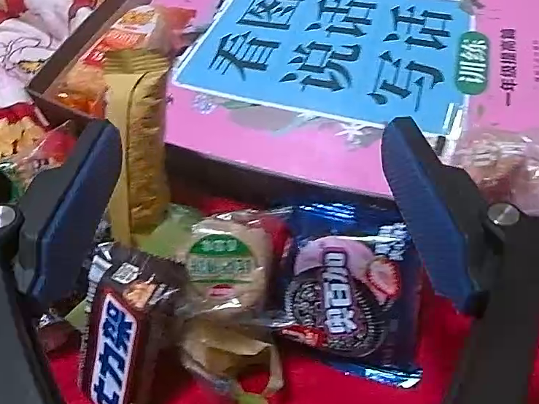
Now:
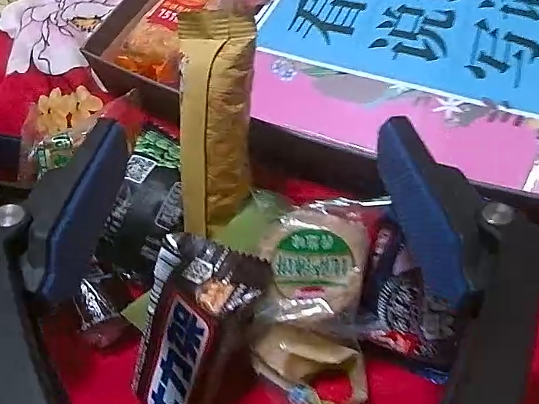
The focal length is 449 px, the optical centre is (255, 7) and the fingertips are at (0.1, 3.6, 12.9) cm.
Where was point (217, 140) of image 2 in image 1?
[137, 158]
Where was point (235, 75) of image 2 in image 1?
[151, 103]
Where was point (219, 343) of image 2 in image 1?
[146, 336]
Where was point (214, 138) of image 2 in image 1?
[134, 156]
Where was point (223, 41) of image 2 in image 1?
[141, 74]
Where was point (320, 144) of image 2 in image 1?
[231, 165]
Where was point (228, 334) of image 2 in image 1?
[154, 328]
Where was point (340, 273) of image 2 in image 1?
[245, 272]
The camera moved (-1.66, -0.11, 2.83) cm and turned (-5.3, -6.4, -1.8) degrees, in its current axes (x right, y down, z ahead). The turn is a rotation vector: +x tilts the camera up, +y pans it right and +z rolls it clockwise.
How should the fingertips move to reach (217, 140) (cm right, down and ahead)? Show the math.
In image 1: (137, 158)
Lens distortion: too large to triangulate
Depth ~ 14.3 cm
Right of the camera ~ -1.2 cm
Down from the camera ~ 4.4 cm
Offset = (right, down, depth) - fingertips = (-1.2, 4.4, 14.3) - (0.1, 3.6, 12.9) = (-1.3, 0.8, 1.4) cm
Between the fingers? maybe
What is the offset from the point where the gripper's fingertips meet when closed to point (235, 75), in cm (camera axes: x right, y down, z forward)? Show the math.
In image 1: (151, 103)
Lens distortion: too large to triangulate
Depth ~ 14.5 cm
Right of the camera = (x - centre x) * depth / focal length = (235 - 255) * 14.5 / 449 = -0.6 cm
Down from the camera = (y - centre y) * depth / focal length = (75 - 7) * 14.5 / 449 = 2.2 cm
Offset = (right, down, depth) - fingertips = (-0.6, 2.2, 14.5) - (0.1, 3.6, 12.9) = (-0.7, -1.4, 1.6) cm
Between the fingers? no
